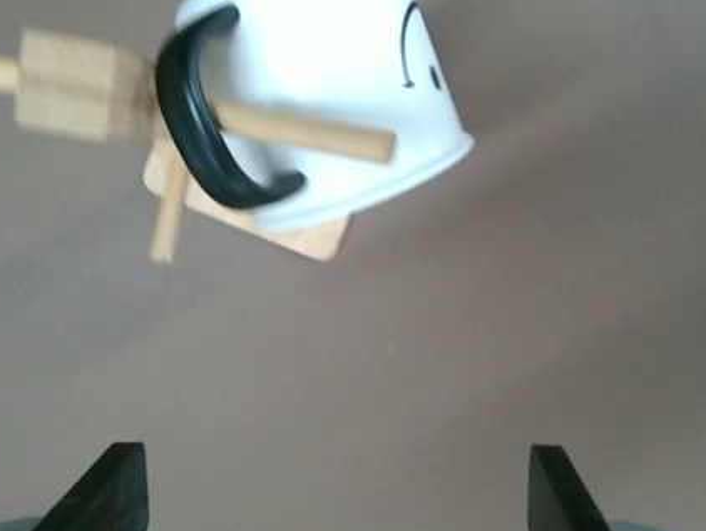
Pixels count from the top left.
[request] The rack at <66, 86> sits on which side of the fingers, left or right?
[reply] left
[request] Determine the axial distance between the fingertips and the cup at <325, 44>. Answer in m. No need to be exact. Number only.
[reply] 0.05
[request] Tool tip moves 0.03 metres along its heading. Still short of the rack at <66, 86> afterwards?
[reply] No.
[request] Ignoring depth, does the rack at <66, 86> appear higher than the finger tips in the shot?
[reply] Yes.
